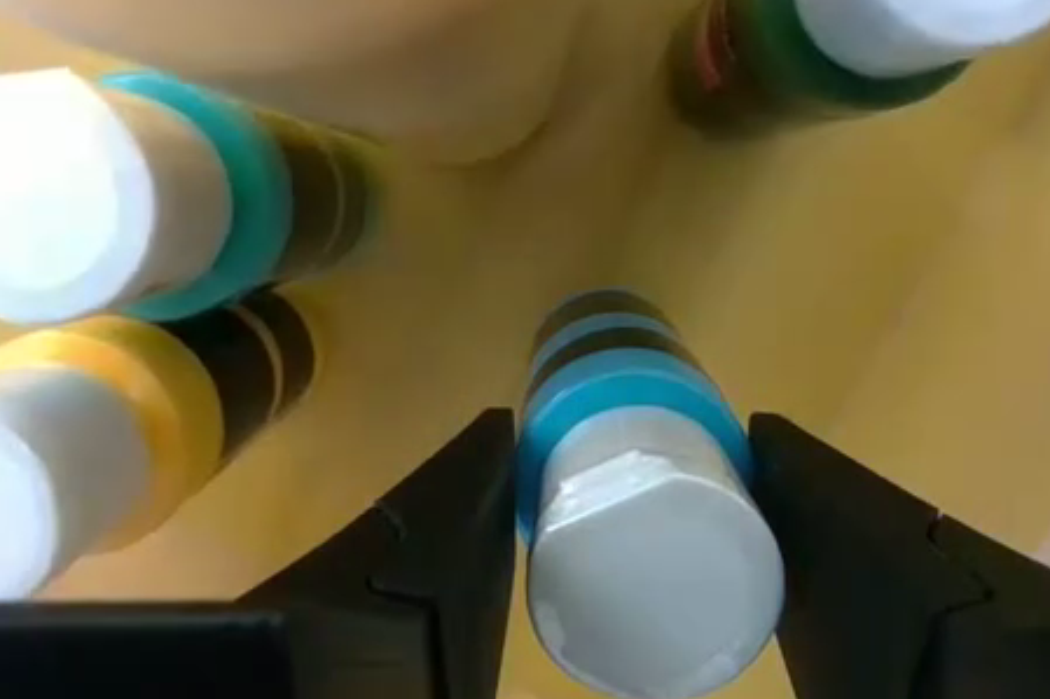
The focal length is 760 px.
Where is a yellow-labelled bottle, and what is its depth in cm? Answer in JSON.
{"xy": [15, 471], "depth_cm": 8.3}
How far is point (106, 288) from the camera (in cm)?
8.0
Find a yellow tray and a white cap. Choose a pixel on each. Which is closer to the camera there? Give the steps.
Yellow tray: pixel (929, 270), depth ≈ 18.5 cm
White cap: pixel (653, 578), depth ≈ 7.4 cm
Comparison: 7.4 < 18.5
Closer to the camera: white cap
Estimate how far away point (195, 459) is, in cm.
11.5
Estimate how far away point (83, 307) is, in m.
0.081
